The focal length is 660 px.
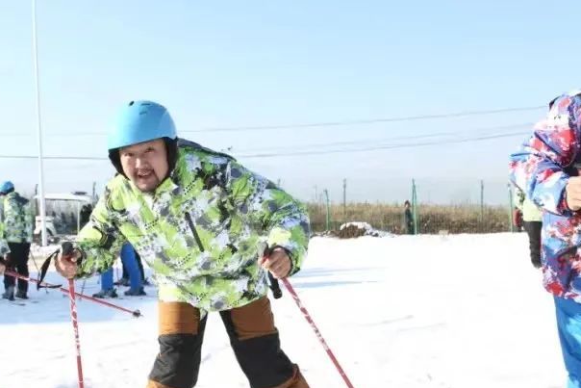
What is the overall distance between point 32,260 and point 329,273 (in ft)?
26.6

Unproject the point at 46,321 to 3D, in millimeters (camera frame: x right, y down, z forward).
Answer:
(-3304, 1726, 8632)

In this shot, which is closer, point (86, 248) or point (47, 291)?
point (86, 248)

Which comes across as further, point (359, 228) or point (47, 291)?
point (359, 228)

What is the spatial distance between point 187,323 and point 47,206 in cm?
2586

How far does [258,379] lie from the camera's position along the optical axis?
120 inches

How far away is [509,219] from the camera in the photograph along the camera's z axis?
1116 inches

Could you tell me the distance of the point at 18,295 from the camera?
441 inches

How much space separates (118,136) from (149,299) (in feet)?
27.8

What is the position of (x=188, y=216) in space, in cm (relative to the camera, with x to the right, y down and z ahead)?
(-46, 10, 290)

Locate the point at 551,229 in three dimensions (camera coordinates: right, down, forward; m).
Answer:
(1.05, 0.15, 2.83)

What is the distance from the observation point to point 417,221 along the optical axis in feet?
92.2

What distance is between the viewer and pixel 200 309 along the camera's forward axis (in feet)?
10.0

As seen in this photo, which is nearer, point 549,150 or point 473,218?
point 549,150

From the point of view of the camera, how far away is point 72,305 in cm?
342

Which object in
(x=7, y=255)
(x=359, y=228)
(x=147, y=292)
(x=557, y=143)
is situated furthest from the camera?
(x=359, y=228)

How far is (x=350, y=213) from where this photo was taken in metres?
31.5

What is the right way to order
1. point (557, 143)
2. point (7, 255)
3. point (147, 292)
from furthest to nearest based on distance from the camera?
point (147, 292) > point (7, 255) > point (557, 143)

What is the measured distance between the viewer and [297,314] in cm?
836

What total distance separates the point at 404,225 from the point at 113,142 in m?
25.3

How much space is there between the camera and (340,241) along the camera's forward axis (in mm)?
22726

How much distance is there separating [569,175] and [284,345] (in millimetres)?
4163

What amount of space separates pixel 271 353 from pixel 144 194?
927 mm
